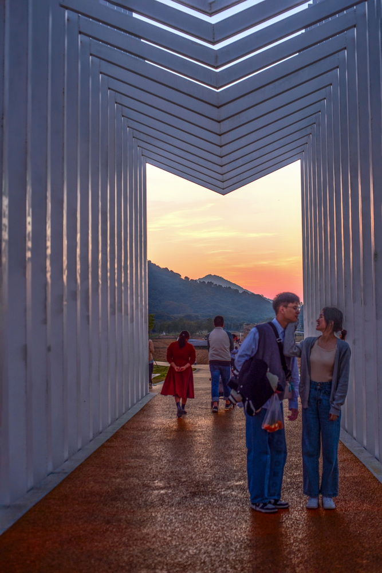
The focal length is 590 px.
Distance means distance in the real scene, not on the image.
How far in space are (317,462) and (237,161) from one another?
906 cm

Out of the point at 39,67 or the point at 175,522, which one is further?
the point at 39,67

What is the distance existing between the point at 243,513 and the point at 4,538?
200 cm

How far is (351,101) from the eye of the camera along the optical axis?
27.5 feet

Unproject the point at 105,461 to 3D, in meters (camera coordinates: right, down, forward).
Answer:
(-1.04, 2.12, 7.12)

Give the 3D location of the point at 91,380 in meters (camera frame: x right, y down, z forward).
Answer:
(-1.44, 1.36, 8.48)

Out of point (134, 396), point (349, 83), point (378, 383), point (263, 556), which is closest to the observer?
point (263, 556)

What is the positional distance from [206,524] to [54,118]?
15.3 feet

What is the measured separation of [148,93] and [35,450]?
6433 millimetres

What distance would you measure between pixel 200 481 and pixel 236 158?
26.7ft

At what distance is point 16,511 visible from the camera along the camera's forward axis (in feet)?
16.7

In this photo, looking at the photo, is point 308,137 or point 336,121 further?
point 308,137

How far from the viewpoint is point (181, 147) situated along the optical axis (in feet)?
40.5

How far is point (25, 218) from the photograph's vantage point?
5.77 meters

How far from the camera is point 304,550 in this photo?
423cm

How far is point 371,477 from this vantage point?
6.26 meters

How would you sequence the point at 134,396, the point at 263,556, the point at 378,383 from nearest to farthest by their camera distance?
the point at 263,556
the point at 378,383
the point at 134,396

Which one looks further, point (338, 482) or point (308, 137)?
point (308, 137)

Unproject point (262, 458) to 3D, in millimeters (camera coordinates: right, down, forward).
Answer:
(630, 1521, 5211)

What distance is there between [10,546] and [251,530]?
185 cm

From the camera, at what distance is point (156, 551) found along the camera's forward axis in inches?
168

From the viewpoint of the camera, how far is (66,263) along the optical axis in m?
7.18

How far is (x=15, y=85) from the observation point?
562cm
